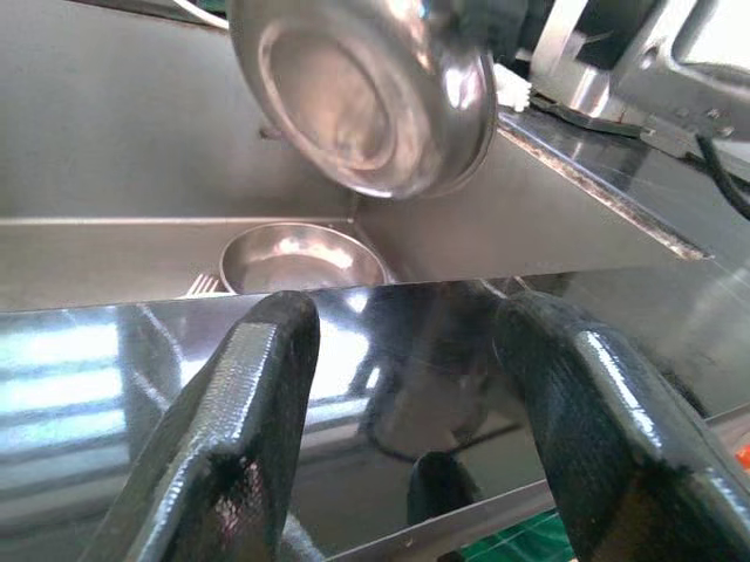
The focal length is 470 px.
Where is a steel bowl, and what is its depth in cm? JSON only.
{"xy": [277, 256], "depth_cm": 53.6}
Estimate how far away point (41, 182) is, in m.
0.460
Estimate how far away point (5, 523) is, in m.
0.080
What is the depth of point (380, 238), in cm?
58.4
